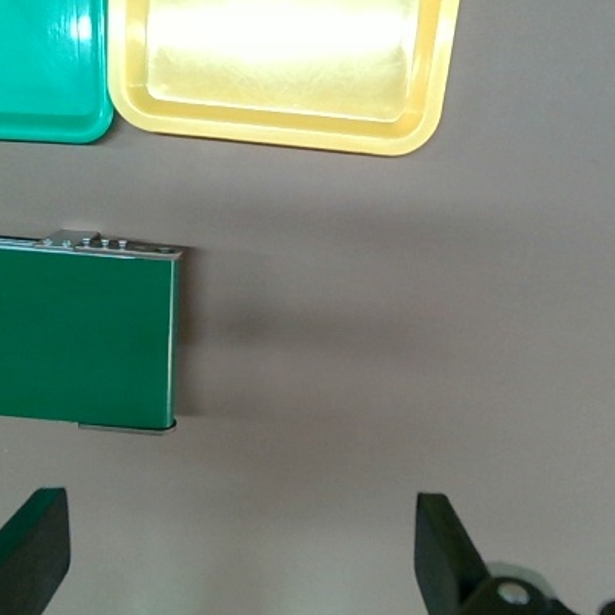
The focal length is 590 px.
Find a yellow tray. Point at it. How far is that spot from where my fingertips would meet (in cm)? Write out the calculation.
Where the fingertips would meet: at (247, 507), depth ≈ 16.4 cm
Yellow tray: at (271, 32), depth ≈ 47.6 cm
Forward = object depth - fingertip depth = 47.6 - 16.4 = 31.2 cm
Right of the fingertips ≈ -0.2 cm
Down from the fingertips ≈ -26.9 cm
Straight-line distance = √(forward² + right² + down²) = √(31.2² + (-0.2)² + (-26.9)²) = 41.2 cm
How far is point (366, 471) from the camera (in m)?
0.594
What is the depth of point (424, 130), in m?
0.474
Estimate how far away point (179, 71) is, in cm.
48.7
